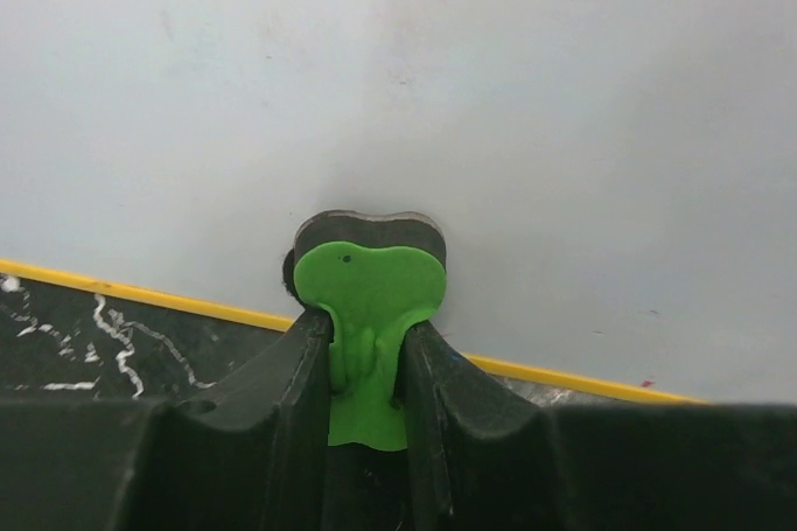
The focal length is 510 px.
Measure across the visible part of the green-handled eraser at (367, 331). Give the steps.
Physical size ≈ 6.0 cm
Opposite edges: (366, 444), (370, 216)
Size in the image = √((370 − 366)² + (444 − 216)²) = 228 px
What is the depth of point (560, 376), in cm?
15.9
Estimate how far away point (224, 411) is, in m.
0.07
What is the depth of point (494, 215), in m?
0.15
